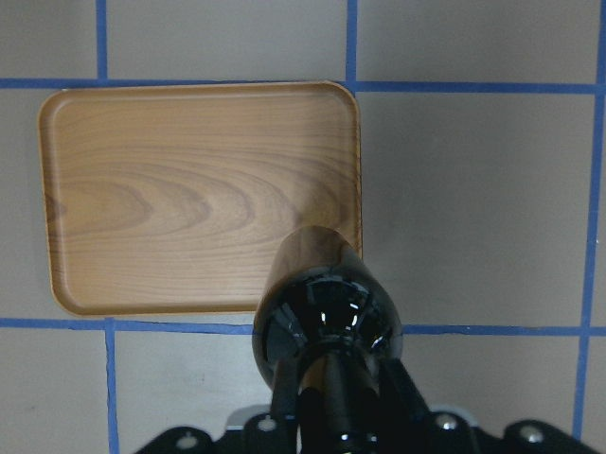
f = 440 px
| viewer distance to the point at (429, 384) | 17.9 inches |
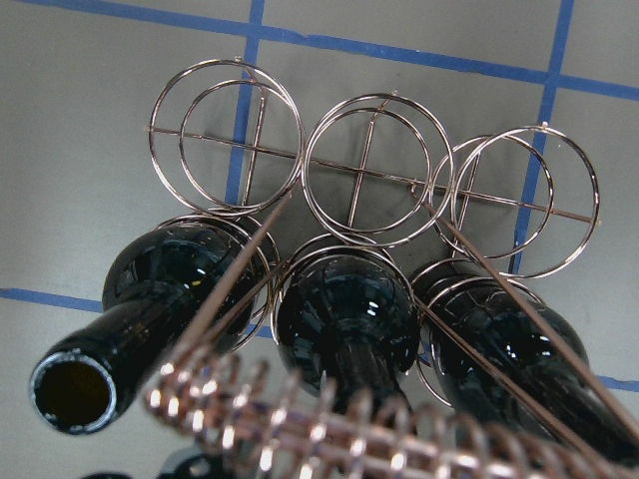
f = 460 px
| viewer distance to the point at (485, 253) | 15.0 inches |
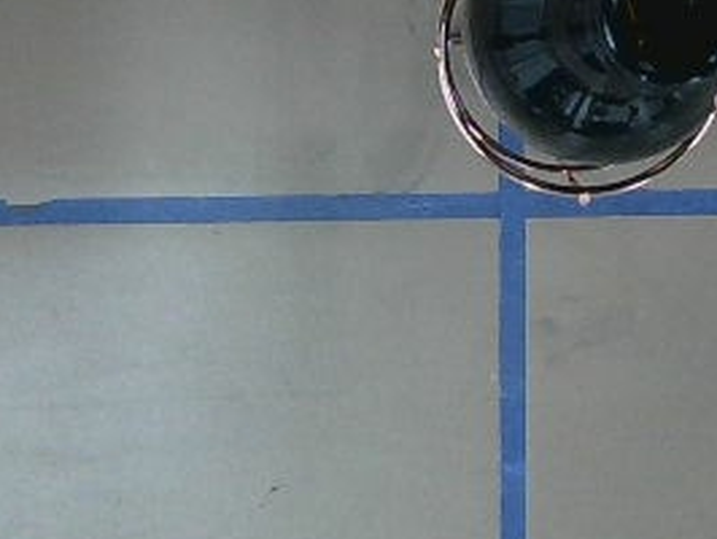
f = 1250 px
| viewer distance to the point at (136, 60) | 18.7 inches |
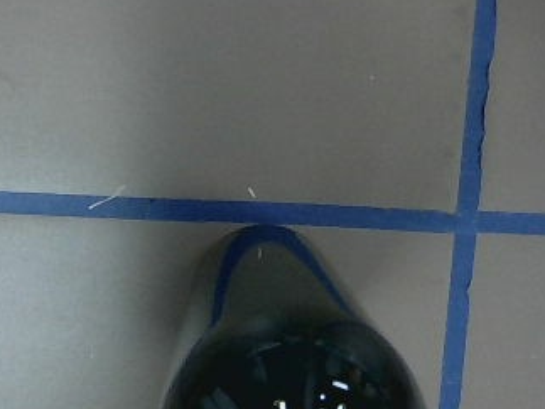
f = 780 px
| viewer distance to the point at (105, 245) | 13.7 inches |
